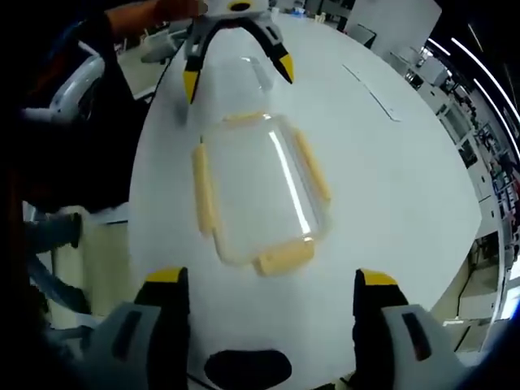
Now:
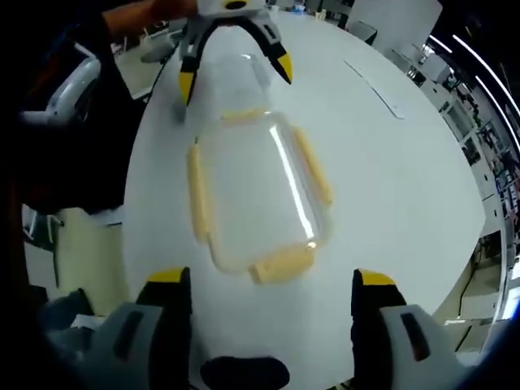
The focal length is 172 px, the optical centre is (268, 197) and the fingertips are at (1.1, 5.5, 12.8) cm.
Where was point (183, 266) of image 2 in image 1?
[181, 266]
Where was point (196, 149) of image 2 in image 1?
[202, 149]
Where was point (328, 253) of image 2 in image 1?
[328, 248]
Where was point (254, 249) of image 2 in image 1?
[257, 243]
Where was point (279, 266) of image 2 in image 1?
[281, 258]
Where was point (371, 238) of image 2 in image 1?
[368, 235]
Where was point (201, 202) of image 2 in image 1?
[207, 199]
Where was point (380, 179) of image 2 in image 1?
[376, 180]
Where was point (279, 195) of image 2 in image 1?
[279, 193]
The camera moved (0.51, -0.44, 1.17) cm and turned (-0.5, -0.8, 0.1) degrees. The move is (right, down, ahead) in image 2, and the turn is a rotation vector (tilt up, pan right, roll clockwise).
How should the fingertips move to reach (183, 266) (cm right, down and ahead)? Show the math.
Match in image 1: (181, 266)
Lens distortion: too large to triangulate
Depth ≈ 16.2 cm
Right of the camera ≈ -9.5 cm
Down from the camera ≈ 7.7 cm
From the fingertips = (right, down, depth) - fingertips = (-9.5, 7.7, 16.2) - (1.1, 5.5, 12.8) = (-10.6, 2.2, 3.4) cm
Between the fingers? no
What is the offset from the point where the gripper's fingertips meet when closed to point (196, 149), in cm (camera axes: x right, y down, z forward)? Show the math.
Match in image 1: (202, 149)
Lens distortion: small
Without the rotation = (202, 149) rotated by (0.5, 0.8, -0.1) degrees = (204, 148)
Parallax in x = 204 - 196 = 8 px, too small to triangulate
Depth ≈ 20.6 cm
Right of the camera ≈ -9.6 cm
Down from the camera ≈ -6.3 cm
From the fingertips = (right, down, depth) - fingertips = (-9.6, -6.3, 20.6) - (1.1, 5.5, 12.8) = (-10.7, -11.8, 7.8) cm
Between the fingers? no
